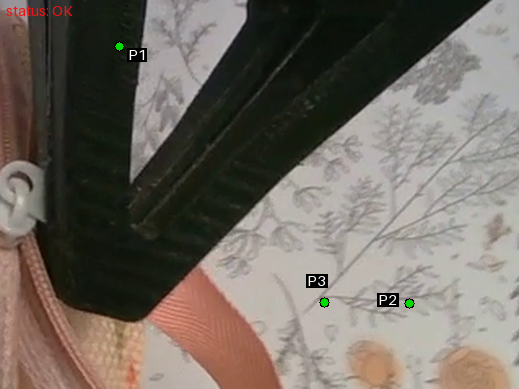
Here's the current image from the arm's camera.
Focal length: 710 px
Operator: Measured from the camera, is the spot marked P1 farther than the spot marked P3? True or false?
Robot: False.
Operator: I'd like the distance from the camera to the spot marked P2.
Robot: Close to 0.317 meters.
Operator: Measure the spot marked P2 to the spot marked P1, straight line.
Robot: Just about 0.248 meters.
